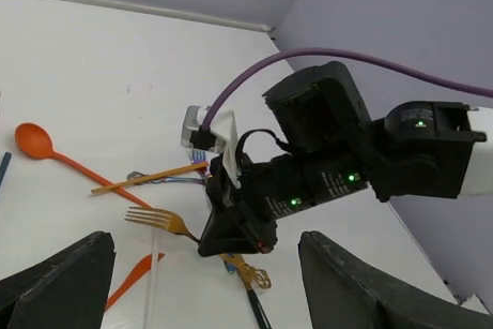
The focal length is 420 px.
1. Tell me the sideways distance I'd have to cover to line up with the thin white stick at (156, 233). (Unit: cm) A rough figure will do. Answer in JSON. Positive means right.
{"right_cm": -7}
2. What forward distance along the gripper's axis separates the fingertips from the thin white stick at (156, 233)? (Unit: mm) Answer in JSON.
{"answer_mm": 193}
